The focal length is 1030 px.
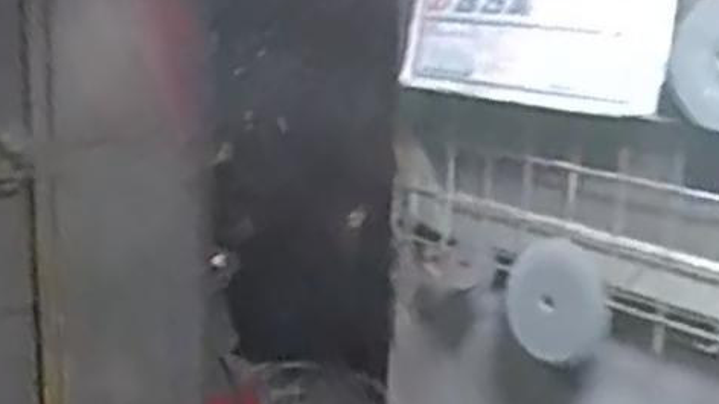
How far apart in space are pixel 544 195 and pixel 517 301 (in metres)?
0.099

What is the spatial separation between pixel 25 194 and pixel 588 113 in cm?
89.5

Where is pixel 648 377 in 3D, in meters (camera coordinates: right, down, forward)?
(0.237, 0.144, 0.857)

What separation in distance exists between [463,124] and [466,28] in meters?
0.098

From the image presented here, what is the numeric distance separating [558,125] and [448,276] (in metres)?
0.211

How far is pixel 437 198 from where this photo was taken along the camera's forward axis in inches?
41.08

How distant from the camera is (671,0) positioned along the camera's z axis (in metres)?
0.790

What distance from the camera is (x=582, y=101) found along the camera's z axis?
876 mm

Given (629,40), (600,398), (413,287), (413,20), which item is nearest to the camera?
(629,40)

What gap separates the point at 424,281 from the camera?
108.2 cm

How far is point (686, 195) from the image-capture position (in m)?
0.798

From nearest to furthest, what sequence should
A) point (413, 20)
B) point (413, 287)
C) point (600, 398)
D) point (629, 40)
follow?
point (629, 40) < point (600, 398) < point (413, 20) < point (413, 287)

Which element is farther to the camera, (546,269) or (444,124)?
(444,124)

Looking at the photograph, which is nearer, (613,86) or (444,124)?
(613,86)

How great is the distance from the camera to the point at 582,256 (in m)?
0.888

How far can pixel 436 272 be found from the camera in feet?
3.469

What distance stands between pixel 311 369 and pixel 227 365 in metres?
0.636

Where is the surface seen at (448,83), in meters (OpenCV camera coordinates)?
(0.083, -0.110, 0.968)

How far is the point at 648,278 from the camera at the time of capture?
0.839 m

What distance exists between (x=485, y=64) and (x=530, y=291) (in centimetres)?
20.6

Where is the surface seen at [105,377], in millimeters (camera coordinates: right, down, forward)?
(-393, 271, 1584)

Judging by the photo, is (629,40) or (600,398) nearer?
(629,40)

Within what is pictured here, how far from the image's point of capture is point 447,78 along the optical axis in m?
0.971
